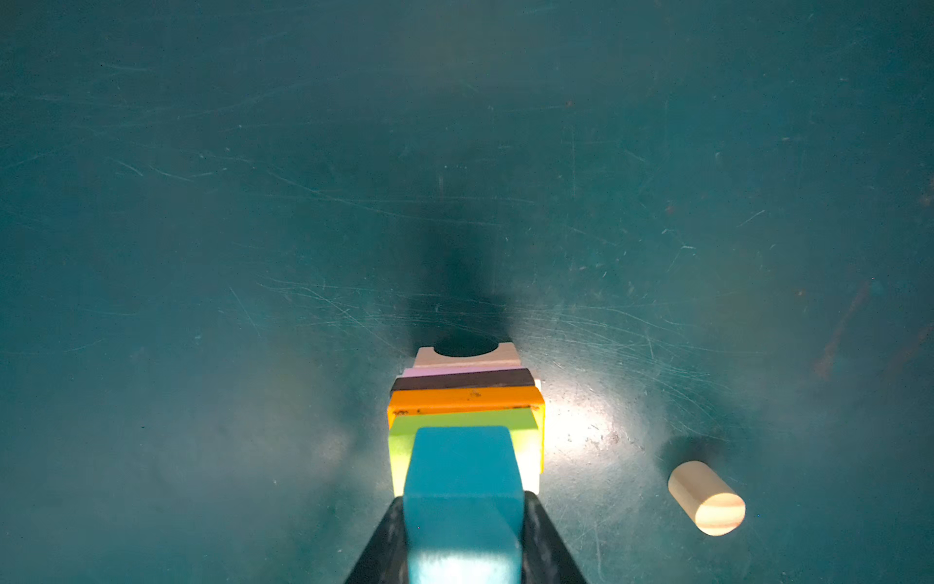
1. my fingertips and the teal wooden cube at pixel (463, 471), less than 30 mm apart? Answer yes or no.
Yes.
